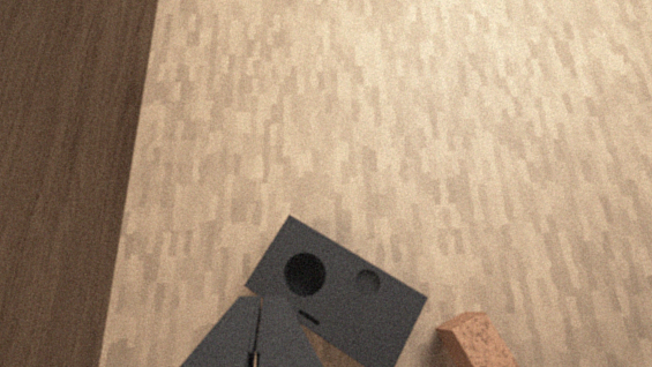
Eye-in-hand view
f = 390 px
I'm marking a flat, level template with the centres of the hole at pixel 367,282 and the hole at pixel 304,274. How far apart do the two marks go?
Roughly 60 millimeters.
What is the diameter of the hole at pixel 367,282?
Roughly 24 millimeters.
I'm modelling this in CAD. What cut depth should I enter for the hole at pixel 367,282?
Roughly 6 millimeters.
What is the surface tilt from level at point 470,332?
Roughly 0°.
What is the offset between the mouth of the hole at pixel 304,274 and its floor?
Roughly 36 millimeters.
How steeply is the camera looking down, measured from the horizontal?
Roughly 72°.
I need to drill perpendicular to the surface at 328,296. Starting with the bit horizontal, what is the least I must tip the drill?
Roughly 90°.
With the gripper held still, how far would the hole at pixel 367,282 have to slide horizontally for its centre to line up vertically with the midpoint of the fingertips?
Roughly 71 millimeters.
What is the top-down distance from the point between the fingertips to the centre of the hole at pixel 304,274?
Roughly 33 millimeters.
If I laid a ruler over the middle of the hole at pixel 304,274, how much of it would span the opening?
Roughly 41 millimeters.
